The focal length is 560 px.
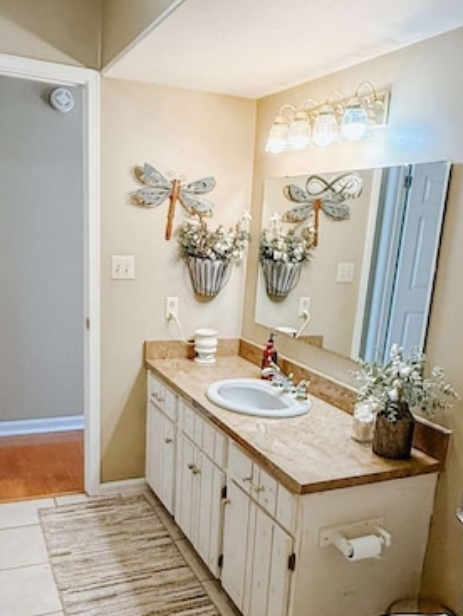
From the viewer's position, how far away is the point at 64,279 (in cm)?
387

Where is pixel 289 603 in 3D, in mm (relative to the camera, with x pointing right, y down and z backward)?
(185, 957, -1694)

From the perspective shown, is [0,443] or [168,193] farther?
[0,443]

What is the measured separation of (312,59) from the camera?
2.31 metres

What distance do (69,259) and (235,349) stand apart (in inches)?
57.4

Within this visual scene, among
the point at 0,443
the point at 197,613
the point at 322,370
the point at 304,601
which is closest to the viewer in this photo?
the point at 304,601

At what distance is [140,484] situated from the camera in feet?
10.0

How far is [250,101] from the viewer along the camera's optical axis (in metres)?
3.03

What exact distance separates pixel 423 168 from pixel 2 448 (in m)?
3.06

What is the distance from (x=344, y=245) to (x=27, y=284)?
2309 mm

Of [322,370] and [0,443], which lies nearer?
[322,370]

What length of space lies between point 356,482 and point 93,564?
1350 mm

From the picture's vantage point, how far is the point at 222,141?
297 cm

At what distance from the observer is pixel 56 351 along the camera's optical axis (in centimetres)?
393

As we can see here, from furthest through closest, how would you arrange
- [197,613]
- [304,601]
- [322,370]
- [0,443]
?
[0,443] > [322,370] > [197,613] > [304,601]

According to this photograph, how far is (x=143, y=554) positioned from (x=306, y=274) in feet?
4.88

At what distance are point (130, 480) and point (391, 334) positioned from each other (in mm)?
1731

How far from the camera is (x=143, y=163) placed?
9.17 feet

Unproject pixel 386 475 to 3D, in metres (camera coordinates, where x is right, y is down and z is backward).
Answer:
(0.49, 0.55, -1.73)

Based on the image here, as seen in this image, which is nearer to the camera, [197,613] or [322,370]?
[197,613]

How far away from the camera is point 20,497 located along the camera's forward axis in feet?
9.62

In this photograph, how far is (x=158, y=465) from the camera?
2773 mm

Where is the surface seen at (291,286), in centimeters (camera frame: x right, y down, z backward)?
(28, -8, -269)
